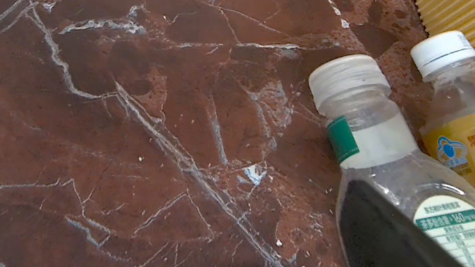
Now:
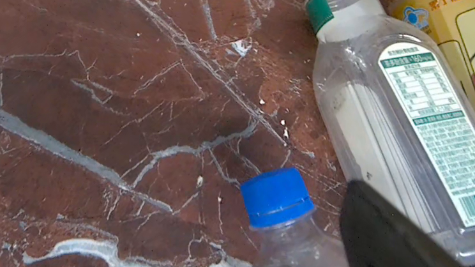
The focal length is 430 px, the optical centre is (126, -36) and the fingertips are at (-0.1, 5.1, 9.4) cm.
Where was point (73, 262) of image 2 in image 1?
out of view
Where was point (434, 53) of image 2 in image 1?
out of view
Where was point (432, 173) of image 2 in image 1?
out of view
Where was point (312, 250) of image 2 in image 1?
out of view
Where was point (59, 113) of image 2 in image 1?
[49, 258]
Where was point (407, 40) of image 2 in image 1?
[445, 192]
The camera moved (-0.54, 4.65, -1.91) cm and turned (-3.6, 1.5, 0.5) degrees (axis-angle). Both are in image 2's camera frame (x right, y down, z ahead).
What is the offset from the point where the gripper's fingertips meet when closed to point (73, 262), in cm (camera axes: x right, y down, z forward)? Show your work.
In image 1: out of view, so can't triangulate
Estimated depth ≈ 21.2 cm
Right of the camera ≈ -2.6 cm
Down from the camera ≈ 13.7 cm
From the fingertips = (right, down, depth) − fingertips = (-2.6, 13.7, 21.2) − (-0.1, 5.1, 9.4) = (-2.5, 8.6, 11.8) cm
Between the fingers? no
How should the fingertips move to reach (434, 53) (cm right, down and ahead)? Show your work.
In image 1: out of view, so can't triangulate
Estimated depth ≈ 22.3 cm
Right of the camera ≈ 16.0 cm
Down from the camera ≈ 4.3 cm
From the fingertips = (right, down, depth) − fingertips = (16.0, 4.3, 22.3) − (-0.1, 5.1, 9.4) = (16.1, -0.8, 12.9) cm
Between the fingers? no
